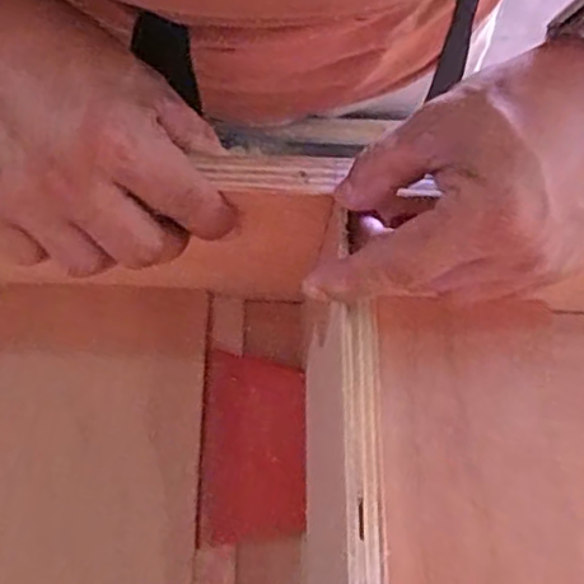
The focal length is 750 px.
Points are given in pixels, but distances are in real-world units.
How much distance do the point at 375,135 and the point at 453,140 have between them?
0.910ft

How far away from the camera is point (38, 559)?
0.404 m

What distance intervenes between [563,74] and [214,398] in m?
0.259

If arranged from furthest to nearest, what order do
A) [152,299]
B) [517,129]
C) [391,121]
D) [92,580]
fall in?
[391,121] > [152,299] > [92,580] > [517,129]

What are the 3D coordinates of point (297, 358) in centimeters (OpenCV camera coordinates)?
(0.3, 4.1, 46.9)

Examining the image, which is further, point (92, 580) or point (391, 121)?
point (391, 121)

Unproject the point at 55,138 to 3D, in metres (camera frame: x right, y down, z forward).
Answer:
(-0.093, -0.061, 0.286)

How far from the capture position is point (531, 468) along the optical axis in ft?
1.444

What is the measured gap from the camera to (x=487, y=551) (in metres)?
0.420

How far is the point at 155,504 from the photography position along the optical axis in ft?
1.379

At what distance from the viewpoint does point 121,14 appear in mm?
323

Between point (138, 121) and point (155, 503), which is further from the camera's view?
point (155, 503)

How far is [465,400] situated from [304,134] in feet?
0.733

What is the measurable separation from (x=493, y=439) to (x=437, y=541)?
6.6cm

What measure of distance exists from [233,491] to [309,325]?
10.9cm

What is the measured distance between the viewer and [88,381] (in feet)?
1.432

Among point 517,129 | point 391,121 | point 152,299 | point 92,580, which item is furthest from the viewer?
point 391,121

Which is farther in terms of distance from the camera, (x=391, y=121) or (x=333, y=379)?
(x=391, y=121)

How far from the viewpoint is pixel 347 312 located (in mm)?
315

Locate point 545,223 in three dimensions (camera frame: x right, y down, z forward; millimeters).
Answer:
(93, -26, 283)

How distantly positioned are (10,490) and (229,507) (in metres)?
0.123

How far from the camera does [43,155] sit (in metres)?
0.289

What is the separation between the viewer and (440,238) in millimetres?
289
